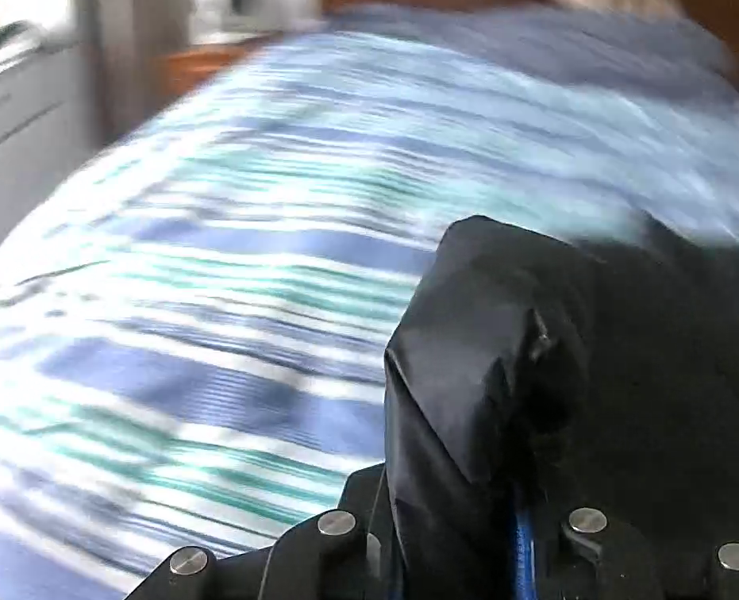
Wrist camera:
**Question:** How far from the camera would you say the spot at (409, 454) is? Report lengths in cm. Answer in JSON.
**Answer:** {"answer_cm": 7.9}

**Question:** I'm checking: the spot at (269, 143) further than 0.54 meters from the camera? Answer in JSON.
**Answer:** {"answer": true}

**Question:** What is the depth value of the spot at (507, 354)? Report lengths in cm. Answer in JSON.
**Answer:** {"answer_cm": 7.3}

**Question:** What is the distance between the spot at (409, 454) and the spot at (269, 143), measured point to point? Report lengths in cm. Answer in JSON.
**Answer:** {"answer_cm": 70.6}

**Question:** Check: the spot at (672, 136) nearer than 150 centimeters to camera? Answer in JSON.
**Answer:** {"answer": true}

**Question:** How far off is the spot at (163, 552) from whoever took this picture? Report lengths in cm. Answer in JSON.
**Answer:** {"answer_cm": 26.7}

